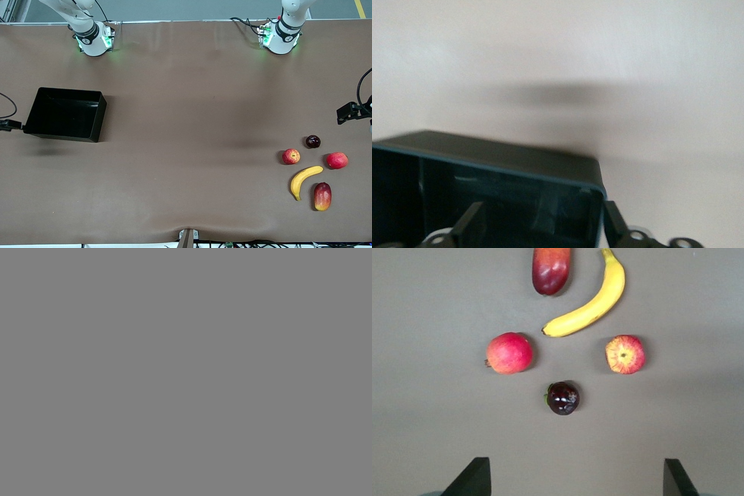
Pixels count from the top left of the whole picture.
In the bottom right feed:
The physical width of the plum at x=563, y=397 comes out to six centimetres.
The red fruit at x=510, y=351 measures eight centimetres across.
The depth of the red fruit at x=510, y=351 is fifty-one centimetres.
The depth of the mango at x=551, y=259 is forty-nine centimetres.
